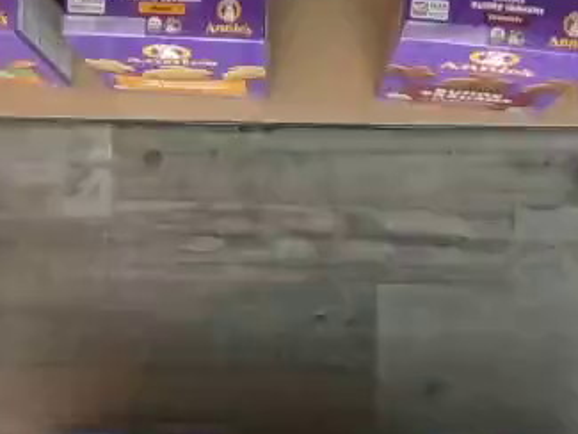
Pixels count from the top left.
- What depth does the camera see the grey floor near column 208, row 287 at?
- Depth: 98 centimetres.
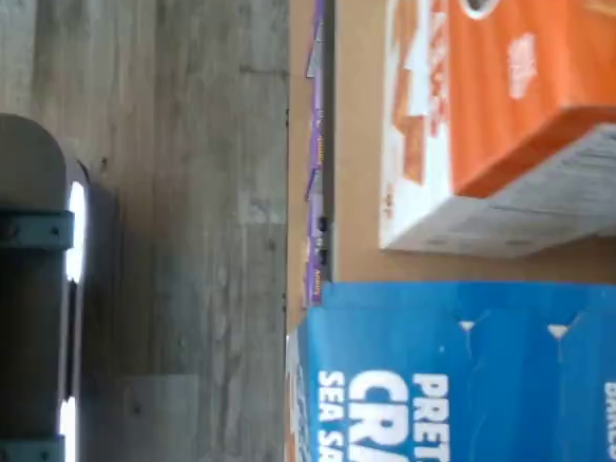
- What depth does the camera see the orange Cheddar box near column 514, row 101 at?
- Depth: 15 centimetres.
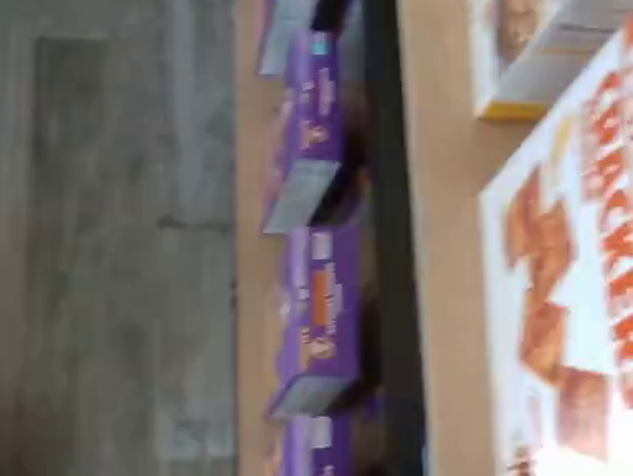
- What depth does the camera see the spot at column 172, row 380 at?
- Depth: 109 centimetres.
